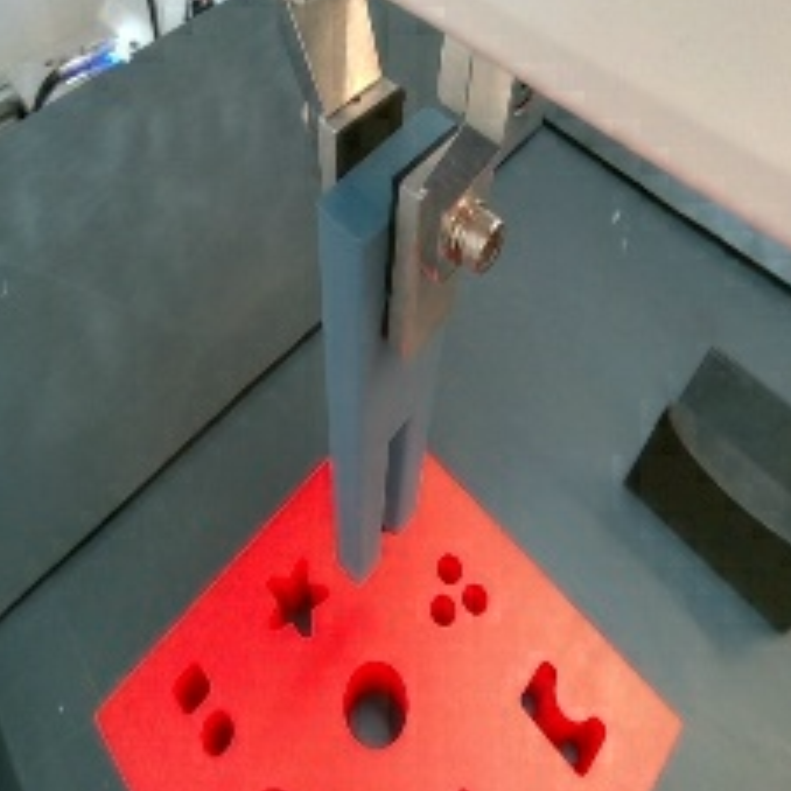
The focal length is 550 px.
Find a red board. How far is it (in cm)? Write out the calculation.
Pixel: (267, 754)
Endpoints: (148, 652), (617, 652)
Apparent size = 617 - 148 = 469 px
Real size: about 27.0 cm
Distance from the camera = focal length * real size / apparent size = 550 * 27.0 / 469 = 31.7 cm
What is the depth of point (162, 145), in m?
0.373
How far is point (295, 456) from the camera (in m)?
0.432
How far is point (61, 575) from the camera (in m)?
0.396
